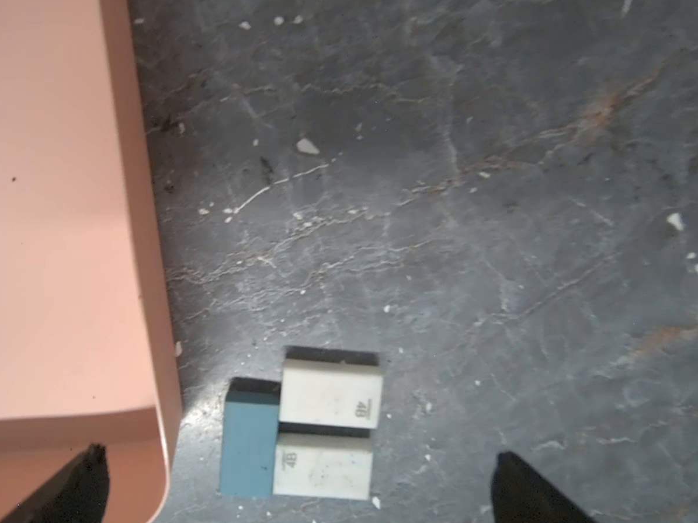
Along the approach direction, how far is the blue eraser seen at [249, 407] past the fingertips?
Close to 0.065 m.
Would the gripper have to move left or right to meet the blue eraser seen at [249, 407]?
Left.
How much more forward travel do the fingers need to be level with the white eraser seen at [322, 465]?
Around 0.058 m forward.
